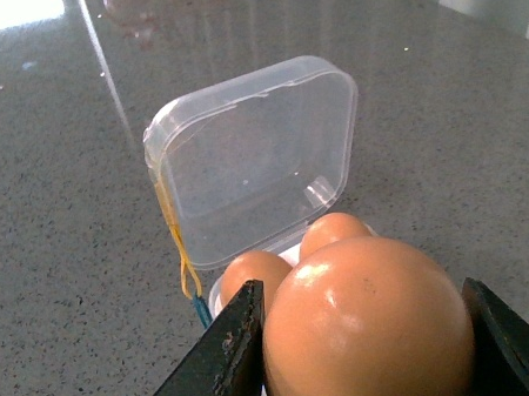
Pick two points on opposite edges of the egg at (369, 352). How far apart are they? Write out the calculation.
True span ≈ 3.7 cm
Edge pixels: (263, 352), (473, 352)
Apparent span = 473 - 263 = 210 px
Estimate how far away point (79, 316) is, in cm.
27.8
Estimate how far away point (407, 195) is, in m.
0.35
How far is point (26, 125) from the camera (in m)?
0.45
